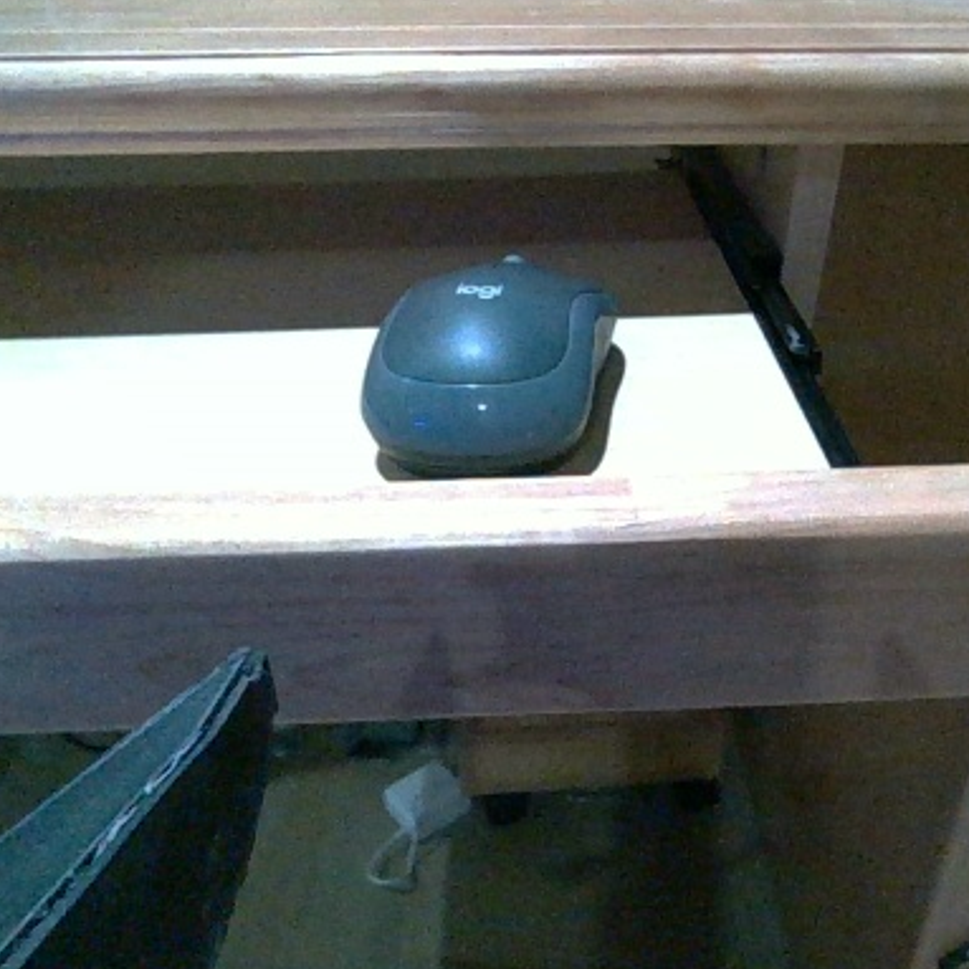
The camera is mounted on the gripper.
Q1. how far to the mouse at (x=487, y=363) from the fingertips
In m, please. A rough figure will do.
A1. 0.14 metres

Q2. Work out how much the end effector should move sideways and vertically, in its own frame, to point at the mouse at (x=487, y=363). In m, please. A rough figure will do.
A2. left: 0.03 metres, then down: 0.03 metres

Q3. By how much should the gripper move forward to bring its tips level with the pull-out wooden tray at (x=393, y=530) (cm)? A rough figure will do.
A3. 9 centimetres

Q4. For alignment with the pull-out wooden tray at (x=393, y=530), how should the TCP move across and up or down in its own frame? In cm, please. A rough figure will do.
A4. left: 5 centimetres, then down: 4 centimetres

